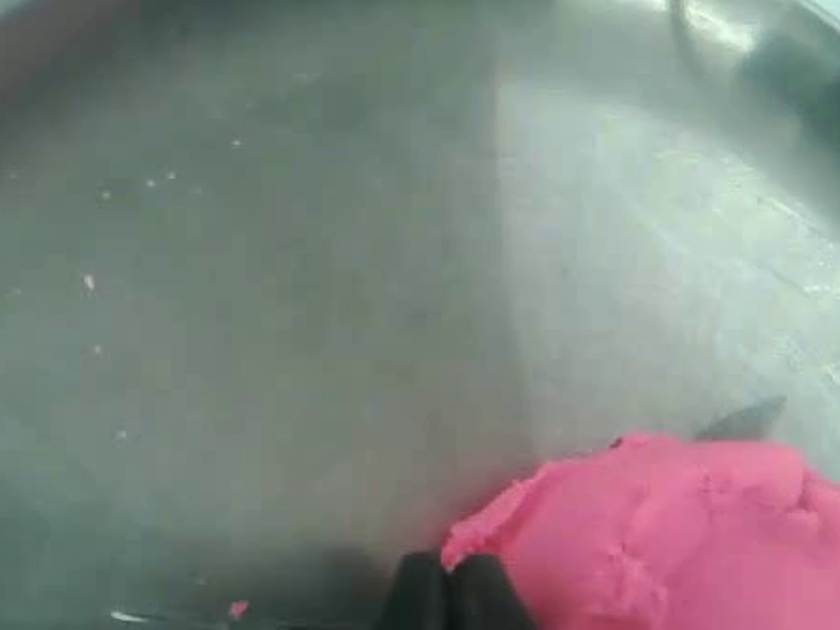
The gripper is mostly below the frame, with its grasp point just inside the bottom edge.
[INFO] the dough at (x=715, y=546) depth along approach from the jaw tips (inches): 0.8
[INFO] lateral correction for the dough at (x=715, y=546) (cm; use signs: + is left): -3.9
